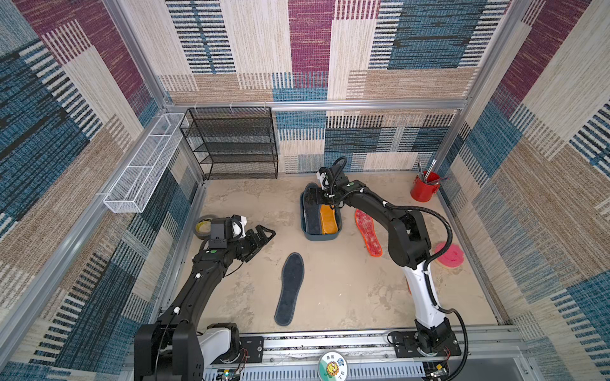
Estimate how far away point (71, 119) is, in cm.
58.0
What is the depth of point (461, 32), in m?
0.78
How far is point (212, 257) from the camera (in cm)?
60.2
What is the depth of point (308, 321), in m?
0.80
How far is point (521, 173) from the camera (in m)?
0.74
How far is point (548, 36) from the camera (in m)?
0.65
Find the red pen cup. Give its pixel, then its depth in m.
(424, 186), 1.050 m
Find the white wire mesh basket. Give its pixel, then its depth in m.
(134, 187), 0.730 m
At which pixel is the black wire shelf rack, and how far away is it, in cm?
(227, 141), 110.5 cm
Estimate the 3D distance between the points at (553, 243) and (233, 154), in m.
1.19
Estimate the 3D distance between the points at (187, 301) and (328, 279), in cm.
53.7
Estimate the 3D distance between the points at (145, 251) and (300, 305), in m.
0.57
